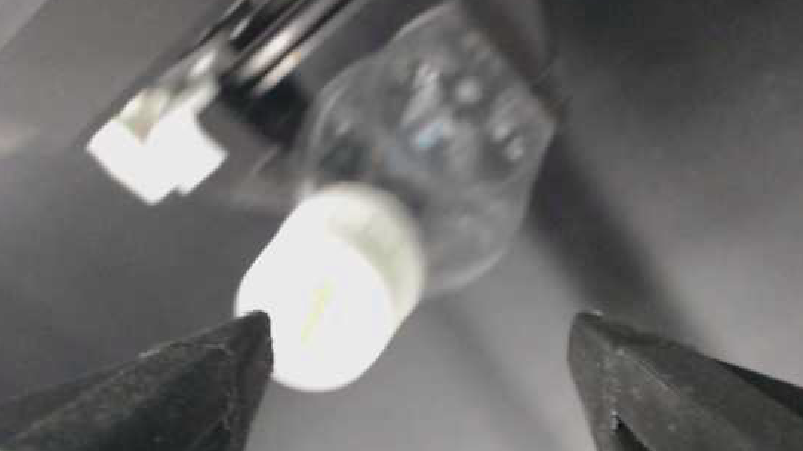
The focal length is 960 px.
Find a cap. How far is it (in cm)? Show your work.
Location: (332, 282)
Edges: (270, 241), (394, 334)
Span in the image = sqrt((394 - 270)^2 + (334 - 241)^2) = 155 px
True span ≈ 3.3 cm
Distance from the camera = focal length * true span / span in the image = 960 * 3.3 / 155 = 20.4 cm
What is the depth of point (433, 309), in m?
0.420
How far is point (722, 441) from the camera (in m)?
0.102
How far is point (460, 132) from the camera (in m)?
0.249
